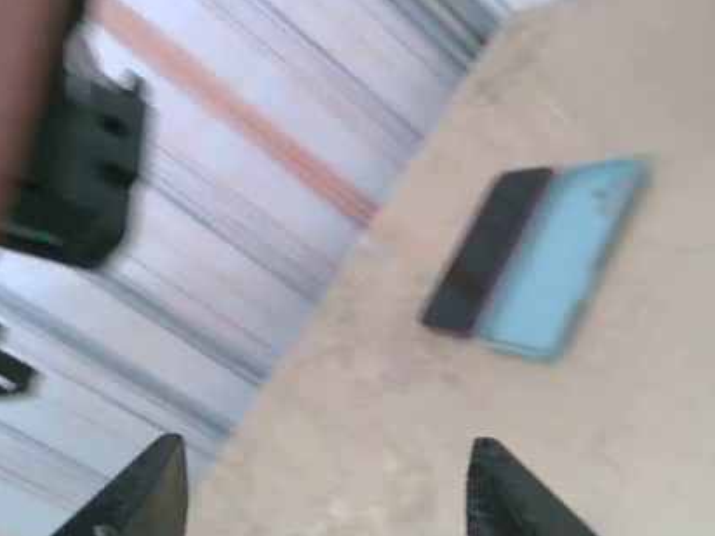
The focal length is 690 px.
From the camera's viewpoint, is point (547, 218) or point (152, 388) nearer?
point (547, 218)

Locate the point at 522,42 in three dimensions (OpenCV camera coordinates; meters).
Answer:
(0.171, -0.234, 0.708)

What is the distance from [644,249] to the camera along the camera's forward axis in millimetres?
417

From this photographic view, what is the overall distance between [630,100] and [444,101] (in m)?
0.347

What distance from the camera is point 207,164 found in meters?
0.730

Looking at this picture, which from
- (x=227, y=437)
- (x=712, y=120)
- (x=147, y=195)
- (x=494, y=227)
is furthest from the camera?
(x=227, y=437)

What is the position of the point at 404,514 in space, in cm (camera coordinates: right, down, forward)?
(3.0, 15.7, 44.5)

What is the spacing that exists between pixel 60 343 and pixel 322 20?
1.478ft

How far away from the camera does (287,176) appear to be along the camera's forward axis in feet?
2.519

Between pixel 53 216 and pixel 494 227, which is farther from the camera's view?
pixel 494 227

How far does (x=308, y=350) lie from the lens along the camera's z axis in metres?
0.687

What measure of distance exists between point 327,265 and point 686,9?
44.3cm

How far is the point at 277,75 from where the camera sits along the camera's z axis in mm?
747

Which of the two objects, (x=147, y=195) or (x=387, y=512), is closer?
(x=387, y=512)

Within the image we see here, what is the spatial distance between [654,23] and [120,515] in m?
0.581

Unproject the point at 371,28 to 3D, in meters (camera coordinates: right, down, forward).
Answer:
(0.016, -0.277, 0.784)

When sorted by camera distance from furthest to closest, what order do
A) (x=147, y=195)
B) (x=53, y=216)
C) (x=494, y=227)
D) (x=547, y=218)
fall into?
(x=147, y=195)
(x=494, y=227)
(x=547, y=218)
(x=53, y=216)

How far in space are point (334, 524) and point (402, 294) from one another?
201 millimetres

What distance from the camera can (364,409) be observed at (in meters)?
0.548

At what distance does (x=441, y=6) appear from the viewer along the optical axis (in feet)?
2.612

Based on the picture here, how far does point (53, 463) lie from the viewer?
70.6cm

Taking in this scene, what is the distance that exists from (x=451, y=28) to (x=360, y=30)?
0.114 metres

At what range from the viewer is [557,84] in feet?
1.988
